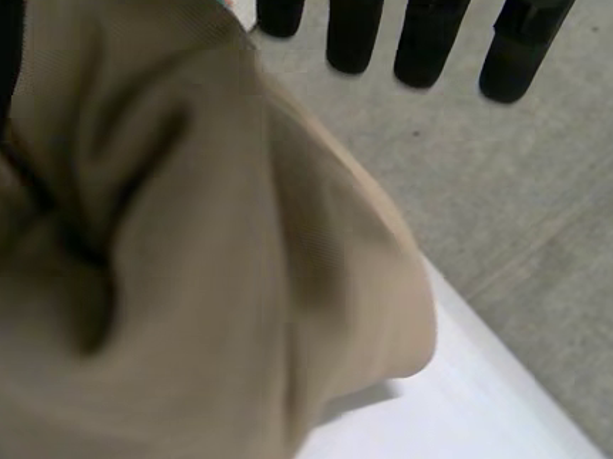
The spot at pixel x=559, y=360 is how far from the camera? 24.7 in.
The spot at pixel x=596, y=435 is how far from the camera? 23.4 in.
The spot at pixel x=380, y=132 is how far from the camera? 31.3 in.
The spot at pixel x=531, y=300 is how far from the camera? 25.7 in.
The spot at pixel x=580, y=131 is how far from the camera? 26.1 in.
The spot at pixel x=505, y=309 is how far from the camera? 26.2 in.
